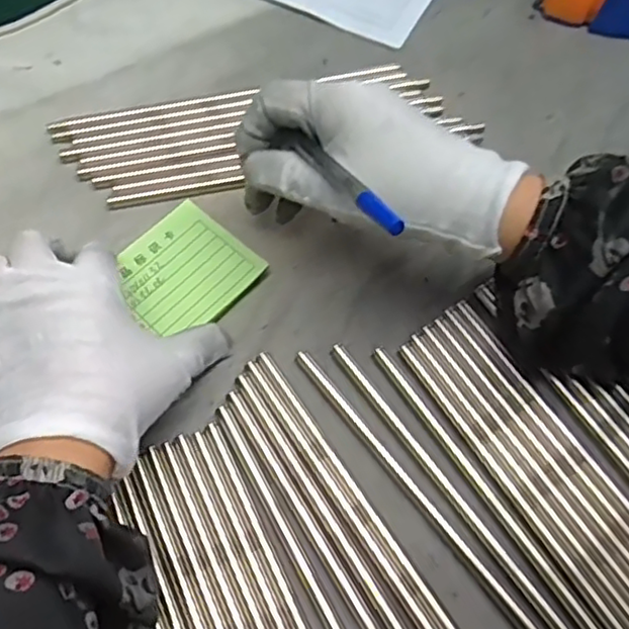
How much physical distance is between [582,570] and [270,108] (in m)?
0.247

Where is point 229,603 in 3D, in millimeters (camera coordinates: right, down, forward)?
(-38, 126, 285)

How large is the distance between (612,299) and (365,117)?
0.122 metres

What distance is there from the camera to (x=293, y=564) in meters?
0.295

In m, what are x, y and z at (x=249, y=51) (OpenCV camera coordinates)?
(-0.045, -0.176, 0.436)

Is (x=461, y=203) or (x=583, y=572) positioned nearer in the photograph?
(x=461, y=203)

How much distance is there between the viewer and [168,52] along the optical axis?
0.435m

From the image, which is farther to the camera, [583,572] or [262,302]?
[262,302]

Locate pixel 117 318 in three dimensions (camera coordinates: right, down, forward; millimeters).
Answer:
(-89, 2, 286)

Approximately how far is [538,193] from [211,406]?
17.6 cm

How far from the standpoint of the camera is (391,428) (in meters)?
0.328

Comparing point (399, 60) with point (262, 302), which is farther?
point (399, 60)

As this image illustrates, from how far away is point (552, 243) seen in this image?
26.8cm

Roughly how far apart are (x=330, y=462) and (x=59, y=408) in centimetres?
13.0

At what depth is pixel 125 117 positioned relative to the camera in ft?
1.325

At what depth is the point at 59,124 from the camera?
40.0cm

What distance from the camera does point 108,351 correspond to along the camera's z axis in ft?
0.874

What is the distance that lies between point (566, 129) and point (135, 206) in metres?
0.269

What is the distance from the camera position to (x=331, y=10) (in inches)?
18.05

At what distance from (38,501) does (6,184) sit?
23.6 centimetres

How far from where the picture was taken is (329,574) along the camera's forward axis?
0.967 feet

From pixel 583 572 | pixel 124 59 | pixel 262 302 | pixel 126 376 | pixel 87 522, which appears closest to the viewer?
pixel 87 522

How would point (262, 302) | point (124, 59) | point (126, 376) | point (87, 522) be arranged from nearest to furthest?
point (87, 522) < point (126, 376) < point (262, 302) < point (124, 59)
